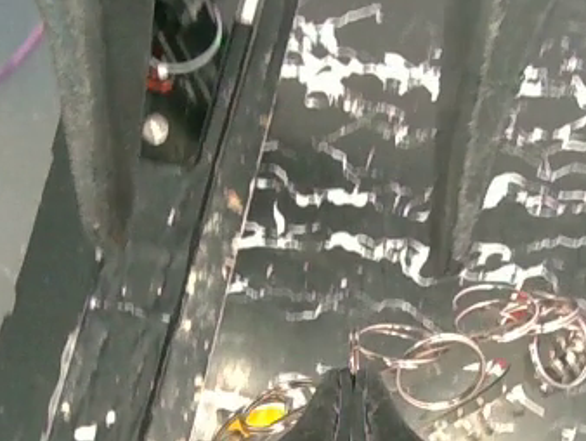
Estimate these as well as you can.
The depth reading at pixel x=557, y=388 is 0.445 metres.
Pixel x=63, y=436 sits 0.479 metres from the camera.
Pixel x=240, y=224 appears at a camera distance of 0.512 metres.
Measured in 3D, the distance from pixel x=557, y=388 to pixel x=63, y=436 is 0.346 metres.
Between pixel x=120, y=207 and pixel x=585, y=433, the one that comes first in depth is pixel x=120, y=207.
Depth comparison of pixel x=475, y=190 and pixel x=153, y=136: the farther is pixel x=153, y=136.
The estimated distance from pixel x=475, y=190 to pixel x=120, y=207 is 0.069 metres.
